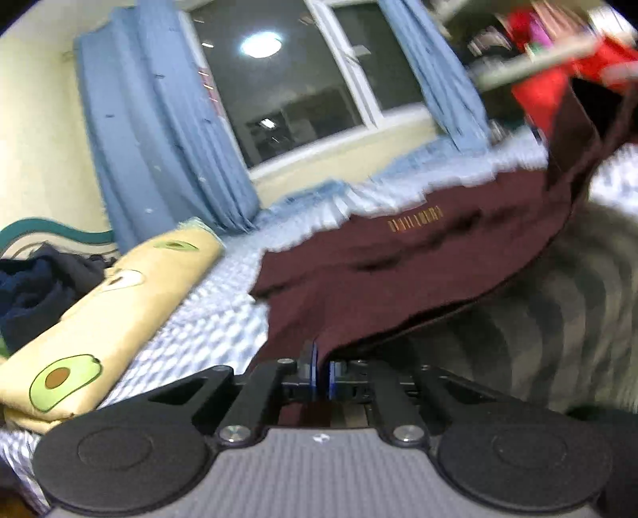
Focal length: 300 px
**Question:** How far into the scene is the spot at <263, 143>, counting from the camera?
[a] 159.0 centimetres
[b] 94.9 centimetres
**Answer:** [a] 159.0 centimetres

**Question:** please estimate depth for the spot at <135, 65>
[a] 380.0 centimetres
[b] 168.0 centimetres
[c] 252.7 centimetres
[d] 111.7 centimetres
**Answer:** [d] 111.7 centimetres

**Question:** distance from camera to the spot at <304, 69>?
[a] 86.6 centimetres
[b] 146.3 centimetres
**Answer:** [b] 146.3 centimetres

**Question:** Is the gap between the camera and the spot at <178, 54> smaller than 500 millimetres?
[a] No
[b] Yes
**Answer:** [a] No

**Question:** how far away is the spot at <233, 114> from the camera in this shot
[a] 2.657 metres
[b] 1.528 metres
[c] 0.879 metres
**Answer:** [b] 1.528 metres

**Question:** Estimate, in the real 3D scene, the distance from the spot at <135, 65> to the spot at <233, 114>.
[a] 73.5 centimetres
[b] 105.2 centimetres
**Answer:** [a] 73.5 centimetres

